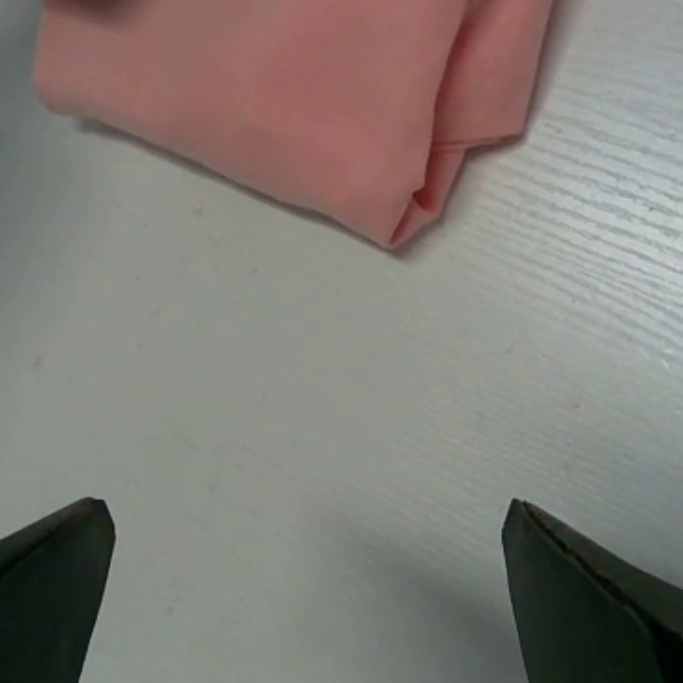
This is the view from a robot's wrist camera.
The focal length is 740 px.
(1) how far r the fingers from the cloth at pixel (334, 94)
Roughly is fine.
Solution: 17 centimeters
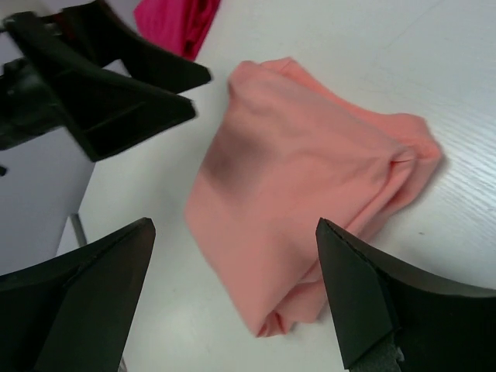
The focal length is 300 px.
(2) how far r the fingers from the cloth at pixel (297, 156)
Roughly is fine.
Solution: 13 centimeters
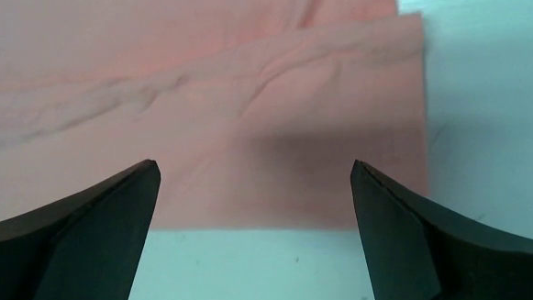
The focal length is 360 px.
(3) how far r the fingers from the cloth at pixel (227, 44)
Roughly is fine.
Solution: 11 centimeters
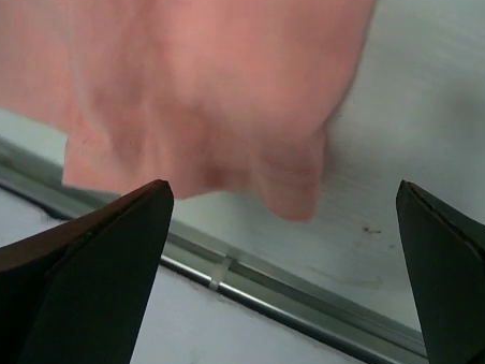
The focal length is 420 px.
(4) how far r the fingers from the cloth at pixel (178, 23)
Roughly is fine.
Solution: 7 centimeters
